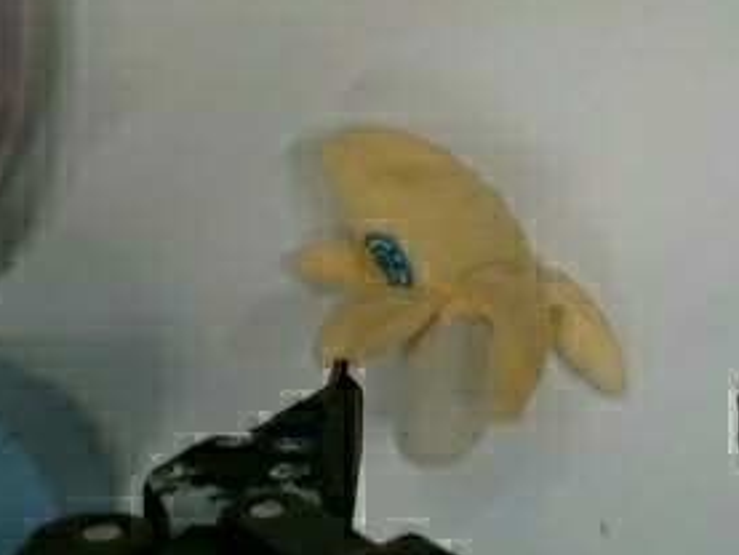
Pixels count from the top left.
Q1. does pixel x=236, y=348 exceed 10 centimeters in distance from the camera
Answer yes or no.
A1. Yes.

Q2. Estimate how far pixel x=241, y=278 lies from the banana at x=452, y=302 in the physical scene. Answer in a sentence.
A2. Measured in 3D, the distance from the banana at x=452, y=302 to pixel x=241, y=278 is 7.4 centimeters.

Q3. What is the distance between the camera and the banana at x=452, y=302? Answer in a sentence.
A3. The depth of the banana at x=452, y=302 is 26.7 centimeters.

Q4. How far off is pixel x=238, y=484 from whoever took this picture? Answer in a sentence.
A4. Relative to the camera, pixel x=238, y=484 sits at a depth of 11.7 centimeters.

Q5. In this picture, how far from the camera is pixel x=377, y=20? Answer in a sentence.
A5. Pixel x=377, y=20 lies at roughly 28.7 centimeters from the camera.

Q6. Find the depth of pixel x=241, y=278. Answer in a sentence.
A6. Pixel x=241, y=278 has a depth from the camera of 28.5 centimeters.

